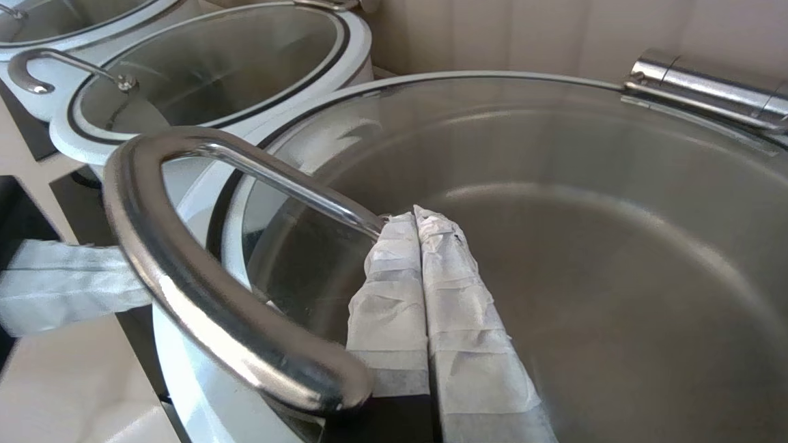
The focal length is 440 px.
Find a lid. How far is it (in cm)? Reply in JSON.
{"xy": [227, 65], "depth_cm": 56.3}
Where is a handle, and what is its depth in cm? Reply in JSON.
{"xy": [300, 367], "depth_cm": 6.9}
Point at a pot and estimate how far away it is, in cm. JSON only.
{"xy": [11, 33], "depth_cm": 67.3}
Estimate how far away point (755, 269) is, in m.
0.254
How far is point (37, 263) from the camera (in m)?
0.188
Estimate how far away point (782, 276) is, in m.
0.241
